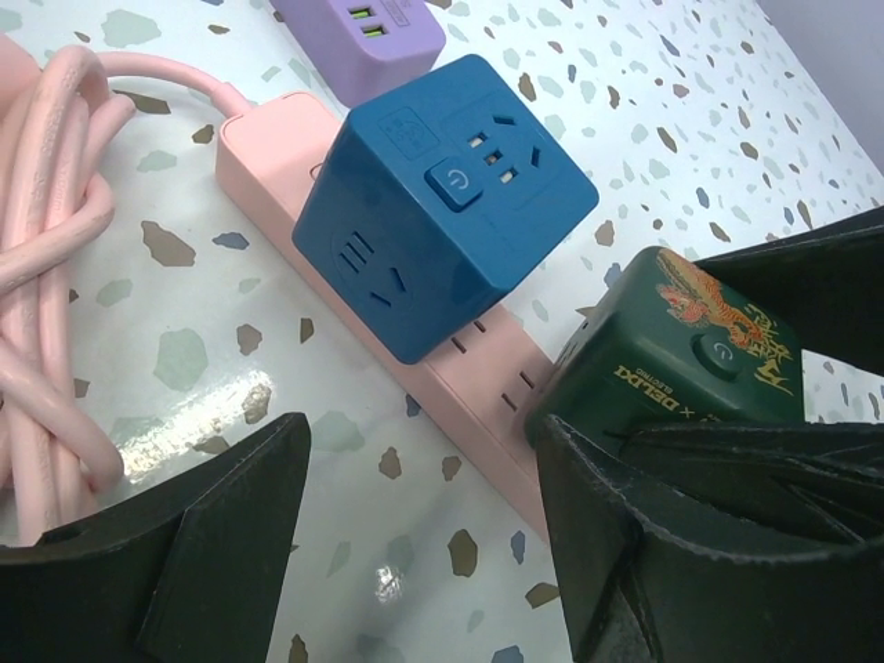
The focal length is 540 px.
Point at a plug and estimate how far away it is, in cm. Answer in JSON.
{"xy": [446, 192], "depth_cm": 13.0}
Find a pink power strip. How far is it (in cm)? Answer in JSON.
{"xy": [474, 386], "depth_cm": 18.8}
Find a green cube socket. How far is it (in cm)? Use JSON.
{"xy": [673, 346], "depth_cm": 13.3}
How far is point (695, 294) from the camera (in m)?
0.153
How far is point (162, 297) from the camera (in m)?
0.177
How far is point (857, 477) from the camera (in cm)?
10.5
